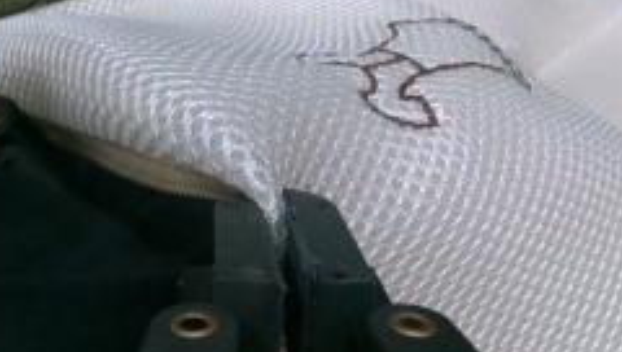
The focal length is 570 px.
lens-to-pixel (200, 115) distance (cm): 12
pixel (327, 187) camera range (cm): 16
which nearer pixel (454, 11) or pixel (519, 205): pixel (519, 205)
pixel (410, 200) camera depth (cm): 17
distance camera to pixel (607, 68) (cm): 35
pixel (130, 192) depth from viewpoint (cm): 13
